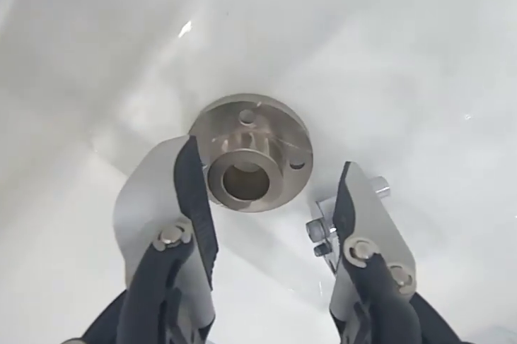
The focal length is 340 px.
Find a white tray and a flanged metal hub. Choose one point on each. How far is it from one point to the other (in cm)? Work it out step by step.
White tray: at (440, 8), depth: about 11.7 cm
Flanged metal hub: at (252, 147), depth: about 13.3 cm
Gap across the image: about 8.2 cm
Depth gap = 13.3 - 11.7 = 1.6 cm
Total distance = sqrt(gap across the image^2 + depth gap^2) = sqrt(8.2^2 + 1.6^2) = 8.4 cm
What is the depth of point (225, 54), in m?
0.127
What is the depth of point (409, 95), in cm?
13.4
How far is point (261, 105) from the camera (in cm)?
13.5
